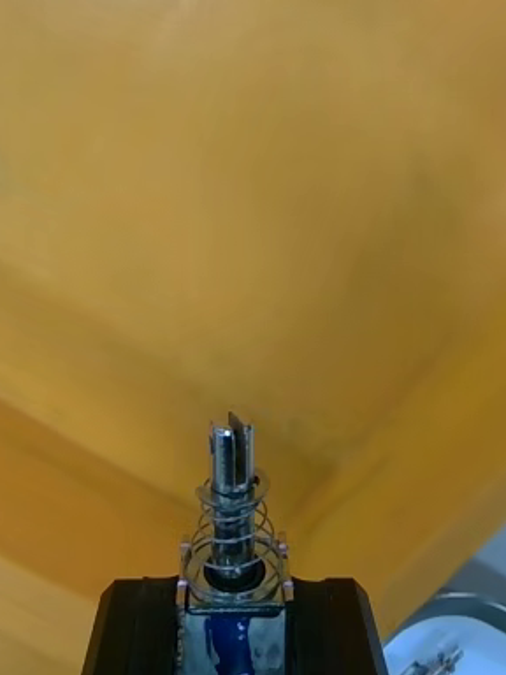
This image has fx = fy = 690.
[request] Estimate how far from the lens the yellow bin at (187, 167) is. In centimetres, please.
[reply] 23.8 cm.
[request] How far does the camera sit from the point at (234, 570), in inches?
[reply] 3.8 in.
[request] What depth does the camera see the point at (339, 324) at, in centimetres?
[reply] 26.6 cm.
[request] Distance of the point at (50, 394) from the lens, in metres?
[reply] 0.279 m.
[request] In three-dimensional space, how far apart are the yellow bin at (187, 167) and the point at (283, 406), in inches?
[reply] 4.1 in.
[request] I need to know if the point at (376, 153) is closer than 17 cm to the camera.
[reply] No.
